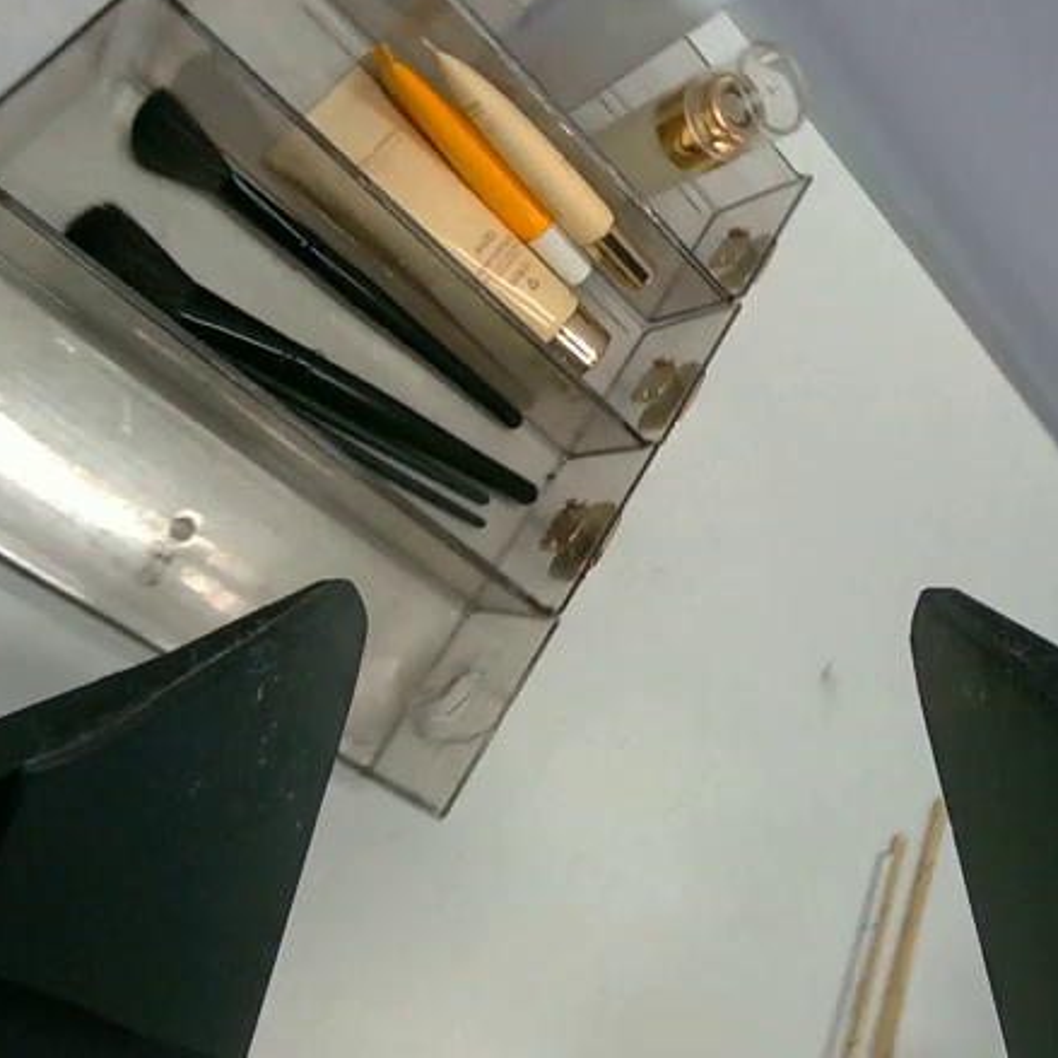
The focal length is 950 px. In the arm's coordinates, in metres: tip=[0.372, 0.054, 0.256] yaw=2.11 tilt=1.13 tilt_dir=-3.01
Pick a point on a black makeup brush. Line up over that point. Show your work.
Black makeup brush: pixel (107, 232)
Where the gripper would land: (227, 593)
Error right in the picture ≈ -0.046 m
Error up in the picture ≈ 0.116 m
Picture right, in the arm's axes = (cos(yaw), sin(yaw)) = (cos(2.11), sin(2.11)) = (-0.513, 0.858)
Picture up, in the arm's axes = (-sin(yaw), cos(yaw)) = (-0.858, -0.513)
Move = error right * picture right + error up * picture up = -0.046 * (-0.513, 0.858) + 0.116 * (-0.858, -0.513) = (-0.076, -0.099) m
New position = tip + move = (0.372, 0.054) + (-0.076, -0.099) = (0.296, -0.045) m
Distance to move = sqrt((-0.076)^2 + (-0.099)^2) = 0.125 m
Already lined up (within 0.02 m)? 0.125 >= 0.02, so no
